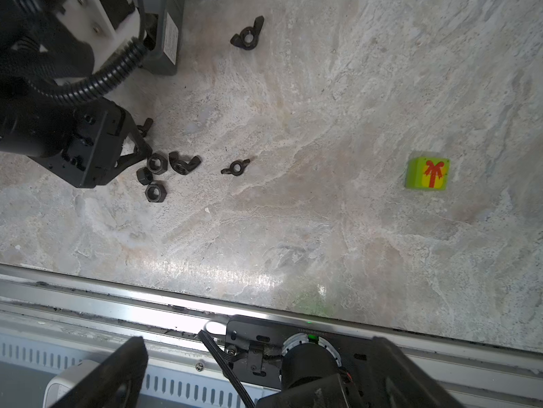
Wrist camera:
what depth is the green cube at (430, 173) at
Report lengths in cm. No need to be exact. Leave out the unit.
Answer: 24
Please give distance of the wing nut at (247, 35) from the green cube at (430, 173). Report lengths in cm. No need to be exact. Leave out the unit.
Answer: 24
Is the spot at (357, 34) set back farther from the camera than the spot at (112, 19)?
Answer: yes
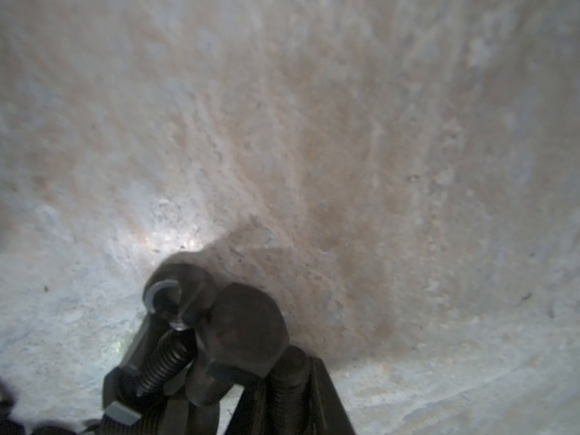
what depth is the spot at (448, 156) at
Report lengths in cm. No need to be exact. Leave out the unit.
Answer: 6
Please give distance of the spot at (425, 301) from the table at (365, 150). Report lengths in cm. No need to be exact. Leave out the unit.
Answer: 5
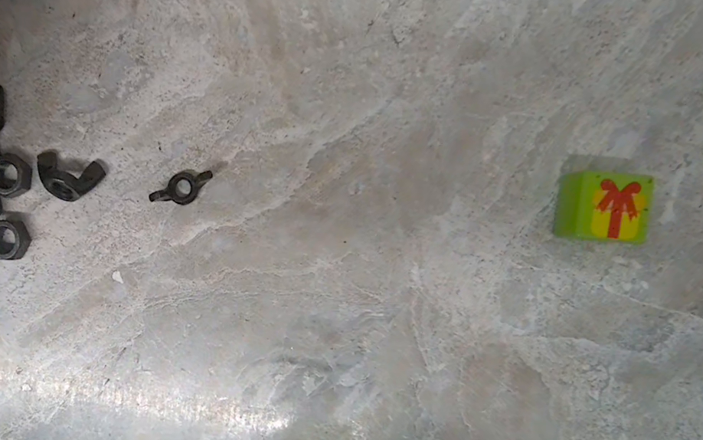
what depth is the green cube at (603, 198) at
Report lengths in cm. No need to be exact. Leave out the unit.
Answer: 28
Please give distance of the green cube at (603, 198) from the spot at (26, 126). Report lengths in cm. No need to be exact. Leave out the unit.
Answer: 29
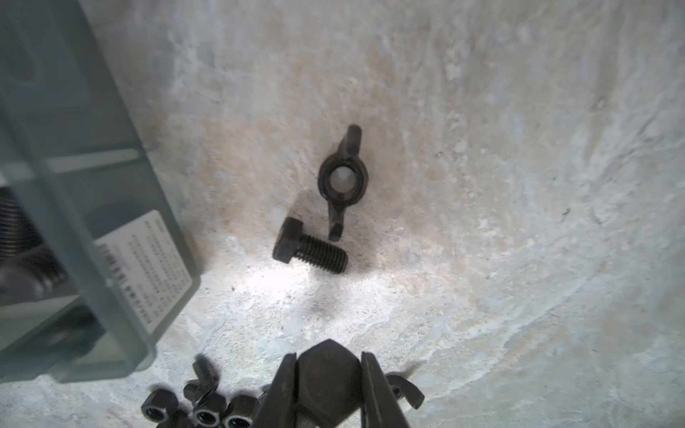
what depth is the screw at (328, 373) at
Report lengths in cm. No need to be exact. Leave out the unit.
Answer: 8
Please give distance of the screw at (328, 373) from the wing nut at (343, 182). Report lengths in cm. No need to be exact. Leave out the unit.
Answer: 7
